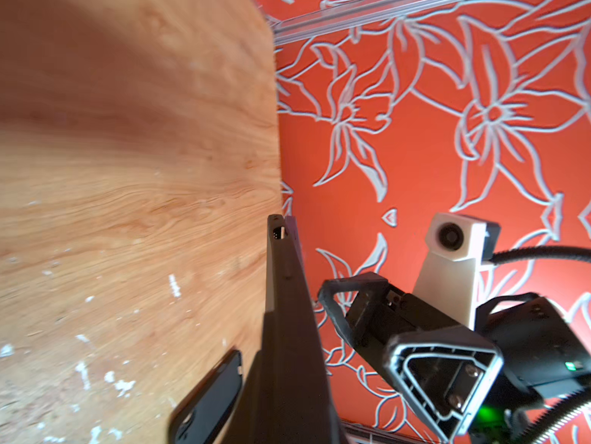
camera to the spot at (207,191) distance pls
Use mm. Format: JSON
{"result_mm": 333}
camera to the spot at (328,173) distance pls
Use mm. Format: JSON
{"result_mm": 668}
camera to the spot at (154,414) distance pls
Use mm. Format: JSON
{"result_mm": 249}
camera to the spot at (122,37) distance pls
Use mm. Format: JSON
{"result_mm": 211}
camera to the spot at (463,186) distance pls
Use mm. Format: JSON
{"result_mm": 592}
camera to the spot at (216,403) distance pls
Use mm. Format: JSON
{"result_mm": 345}
